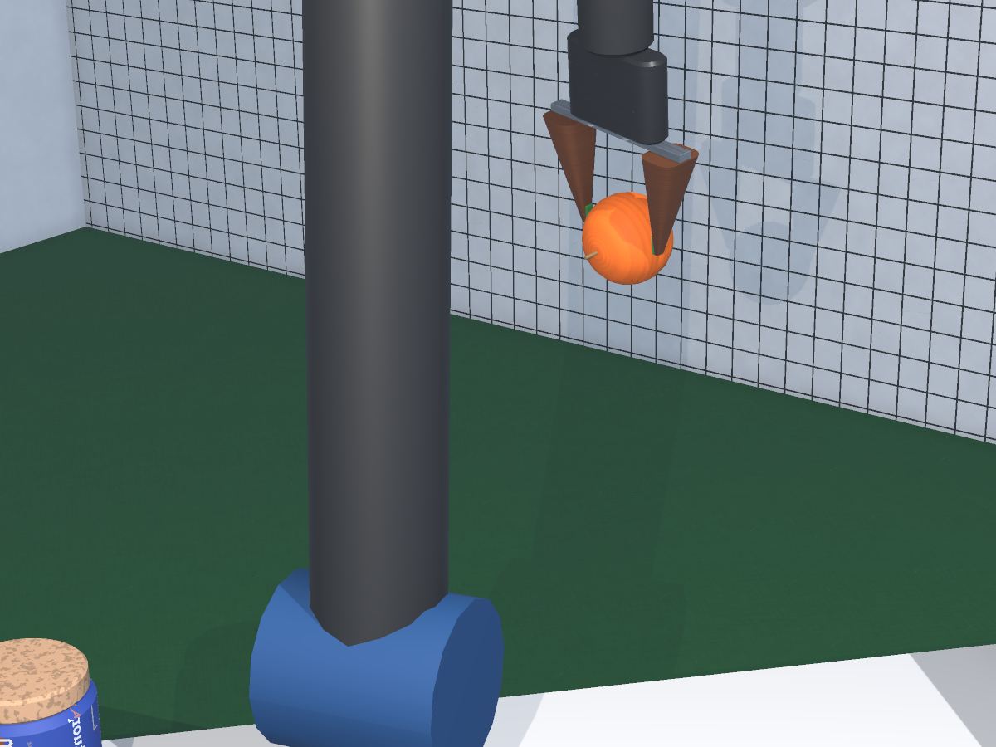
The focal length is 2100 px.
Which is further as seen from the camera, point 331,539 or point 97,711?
point 97,711

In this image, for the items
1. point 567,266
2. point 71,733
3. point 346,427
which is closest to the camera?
point 346,427

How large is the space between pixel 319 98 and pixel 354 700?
31.7 cm

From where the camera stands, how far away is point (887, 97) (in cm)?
347.0

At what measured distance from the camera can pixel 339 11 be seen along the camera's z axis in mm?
1021

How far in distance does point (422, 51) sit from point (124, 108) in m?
3.722

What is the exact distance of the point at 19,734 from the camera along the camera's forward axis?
1176 mm

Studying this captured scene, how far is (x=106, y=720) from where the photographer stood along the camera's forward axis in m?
2.725

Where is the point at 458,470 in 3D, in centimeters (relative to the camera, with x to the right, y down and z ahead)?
(-6.5, 16.0, 347.2)

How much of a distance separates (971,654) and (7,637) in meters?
1.829

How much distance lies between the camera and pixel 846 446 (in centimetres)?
353.5

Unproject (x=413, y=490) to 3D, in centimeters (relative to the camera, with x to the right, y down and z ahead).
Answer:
(-4.4, 6.1, 109.3)

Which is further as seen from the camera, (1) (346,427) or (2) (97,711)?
(2) (97,711)

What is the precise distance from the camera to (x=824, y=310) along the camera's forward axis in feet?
12.029

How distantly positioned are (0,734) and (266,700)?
16.2cm

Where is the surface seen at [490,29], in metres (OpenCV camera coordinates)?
(-0.015, -0.647, 3.943)

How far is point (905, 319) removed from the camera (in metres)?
3.572

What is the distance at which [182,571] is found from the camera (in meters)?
3.133

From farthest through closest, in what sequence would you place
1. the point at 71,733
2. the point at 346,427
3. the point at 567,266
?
the point at 567,266 → the point at 71,733 → the point at 346,427

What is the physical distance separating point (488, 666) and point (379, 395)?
0.184 m

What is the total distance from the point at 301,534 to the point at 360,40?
7.469 ft

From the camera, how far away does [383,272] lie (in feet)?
3.460

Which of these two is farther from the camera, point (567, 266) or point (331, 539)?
point (567, 266)
